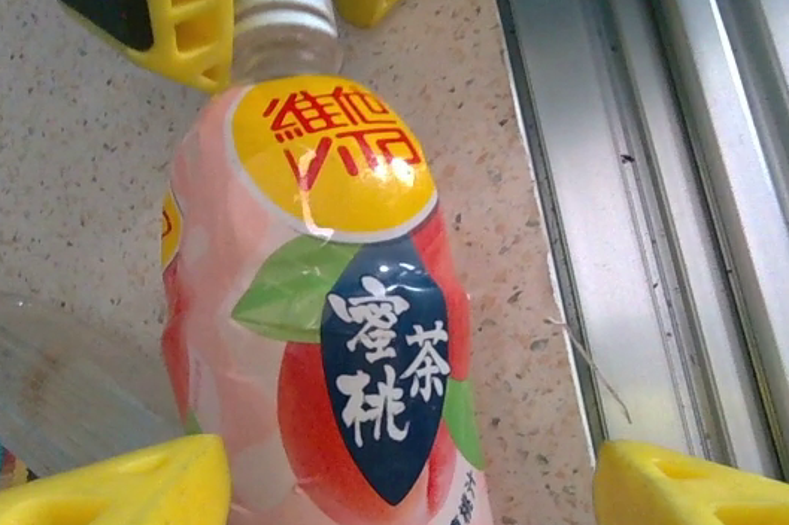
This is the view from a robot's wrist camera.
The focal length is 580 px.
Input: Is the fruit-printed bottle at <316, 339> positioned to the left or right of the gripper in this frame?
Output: Hmm, left.
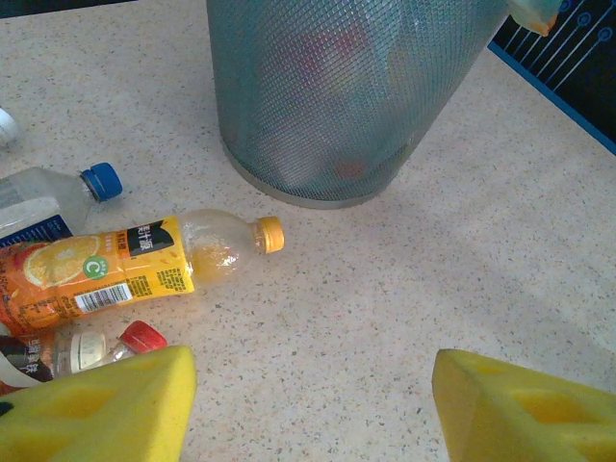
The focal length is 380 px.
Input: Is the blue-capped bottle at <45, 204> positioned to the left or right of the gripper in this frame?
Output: Hmm, left.
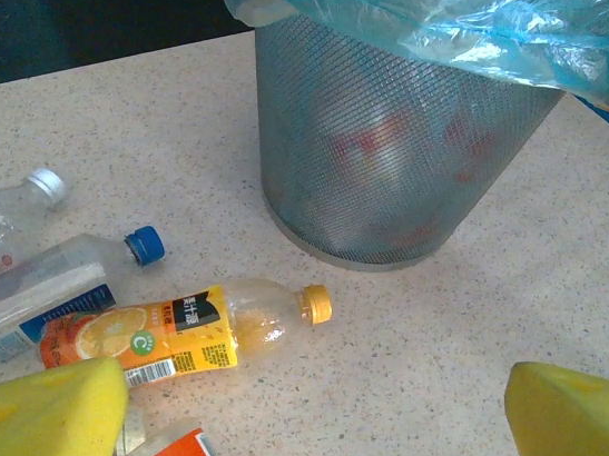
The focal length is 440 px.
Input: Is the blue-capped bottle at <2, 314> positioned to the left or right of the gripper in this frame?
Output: Hmm, left.
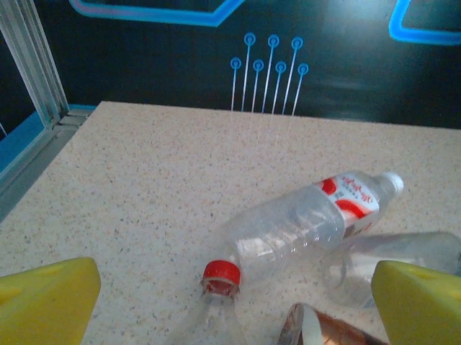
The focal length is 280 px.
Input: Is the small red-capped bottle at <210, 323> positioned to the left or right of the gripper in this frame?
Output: Hmm, left.
